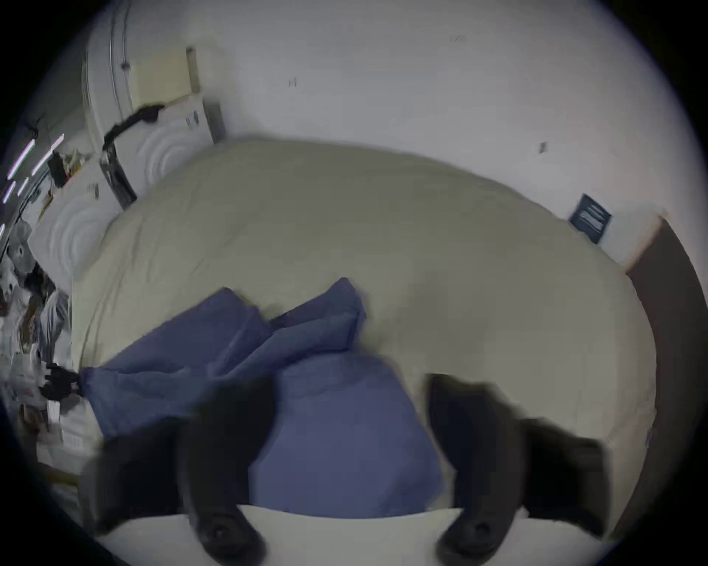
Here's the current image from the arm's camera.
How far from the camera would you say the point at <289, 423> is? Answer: Estimated at 17.4 centimeters.
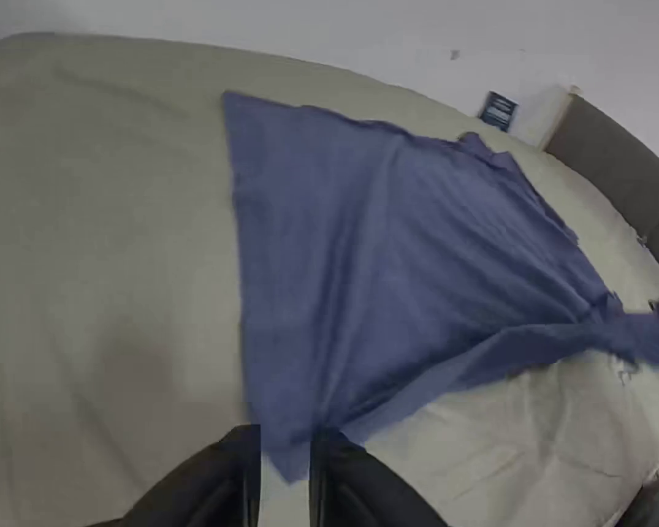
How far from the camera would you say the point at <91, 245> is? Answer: Estimated at 21.4 centimeters.
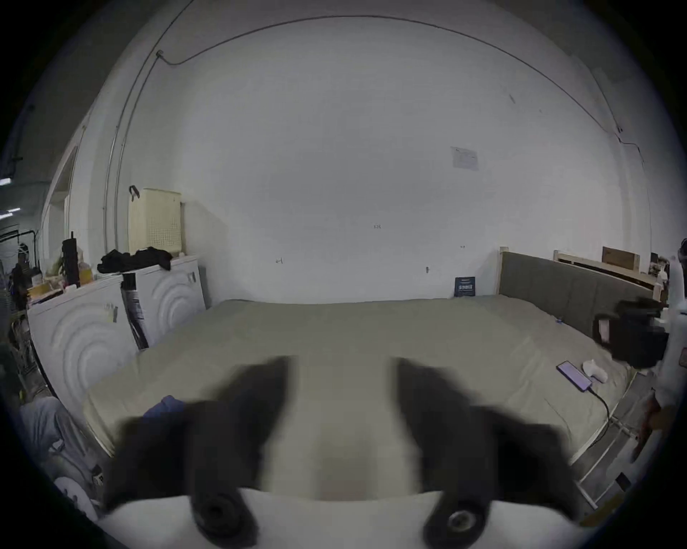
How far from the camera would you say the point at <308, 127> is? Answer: Estimated at 110.3 centimeters.
